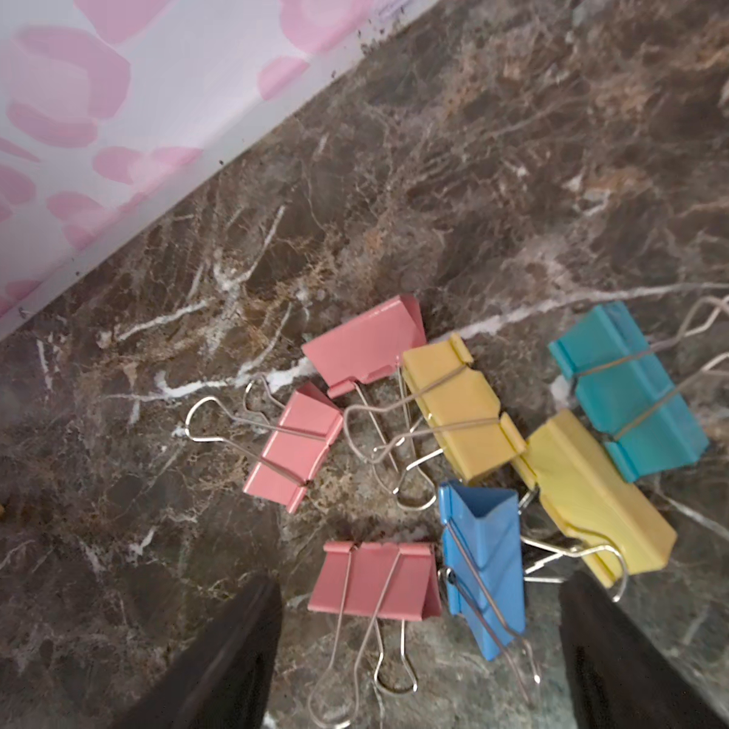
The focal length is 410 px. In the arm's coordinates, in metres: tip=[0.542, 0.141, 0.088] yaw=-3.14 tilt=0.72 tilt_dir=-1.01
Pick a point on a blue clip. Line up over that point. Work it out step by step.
Blue clip: pixel (483, 569)
Where the gripper would land: (469, 549)
Error right in the picture ≈ 0.004 m
Error up in the picture ≈ -0.005 m
Picture right, in the arm's axes = (cos(yaw), sin(yaw)) = (cos(-3.14), sin(-3.14)) = (-1.000, -0.002)
Picture up, in the arm's axes = (-sin(yaw), cos(yaw)) = (0.002, -1.000)
Move = error right × picture right + error up × picture up = 0.004 × (-1.000, -0.002) + (-0.005) × (0.002, -1.000) = (-0.004, 0.005) m
Target = tip + move = (0.542, 0.141) + (-0.004, 0.005) = (0.538, 0.146) m
Distance to move = √((-0.004)² + 0.005²) = 0.006 m
Already lined up (within 0.02 m)? 0.006 < 0.02, so yes
